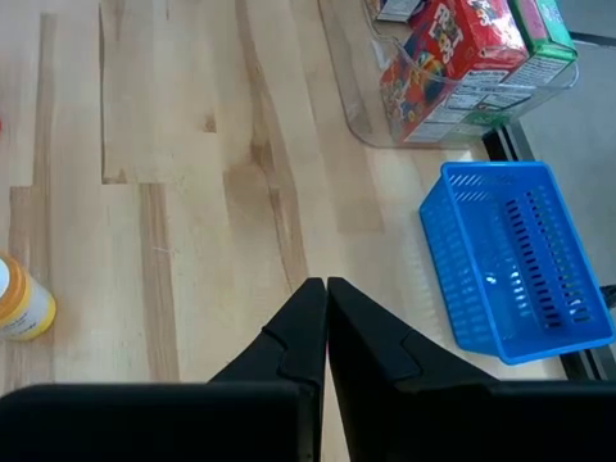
### Which of the surface at 55,313 and the surface at 231,80 is at the greater distance from the camera?
the surface at 231,80

### distance from camera to the surface at 478,235?
approx. 38.6 cm

### how far away is the surface at 317,39 from the camera in this shot
approx. 41.6 cm

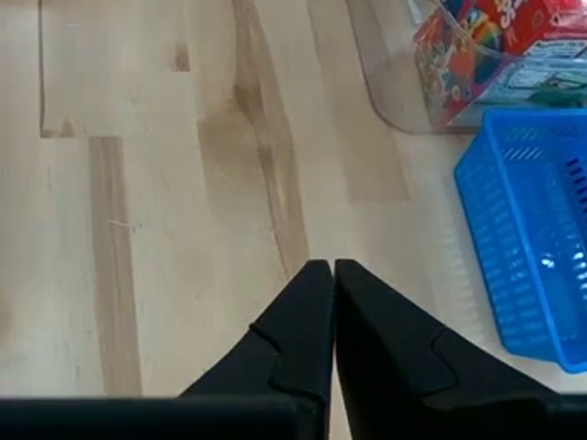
### distance from camera to the surface at 151,275?
approx. 29.2 cm

### how far away is the surface at 141,17 from the camera in this shot
approx. 34.2 cm

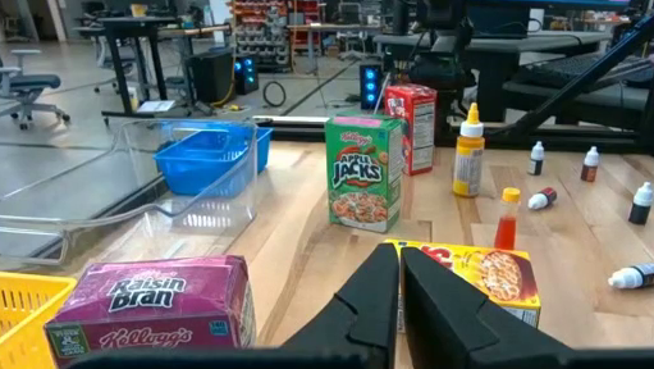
### distance from camera to the pink box @ 152,301?
approx. 18.4 cm

### how far away is the surface at 280,26 from the camera in this shot
approx. 392.4 cm

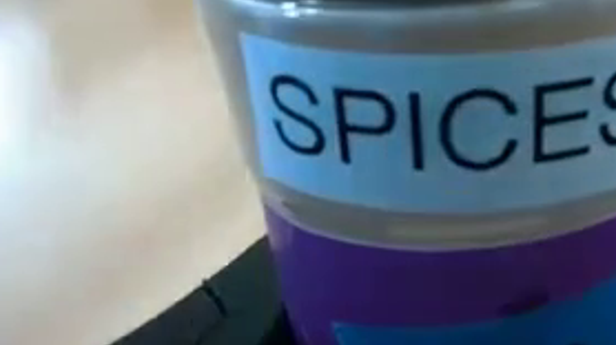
### distance from camera to the spice jar @ 459,120?
approx. 5.2 cm

### how far away is the surface at 162,332 from the camera in this shot
approx. 7.0 cm

